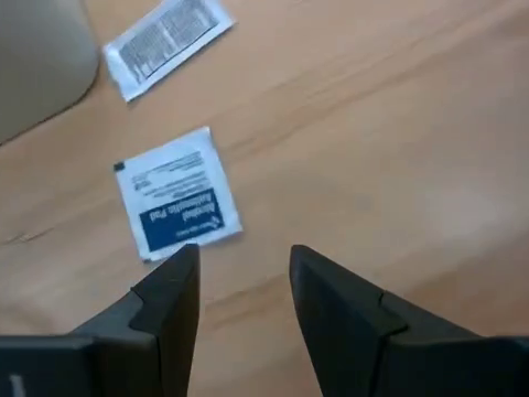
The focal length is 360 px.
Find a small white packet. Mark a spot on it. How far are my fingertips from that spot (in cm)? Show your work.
Where the fingertips would meet: at (249, 263), depth ≈ 11.0 cm
Small white packet: at (177, 199), depth ≈ 16.0 cm
Forward = object depth - fingertip depth = 16.0 - 11.0 = 5.0 cm
Right of the fingertips ≈ -2.7 cm
Down from the fingertips ≈ -2.0 cm
Distance = √(forward² + right² + down²) = √(5.0² + (-2.7)² + (-2.0)²) = 6.0 cm
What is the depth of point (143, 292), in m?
0.072
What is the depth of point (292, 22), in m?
0.157
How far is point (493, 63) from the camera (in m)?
0.140
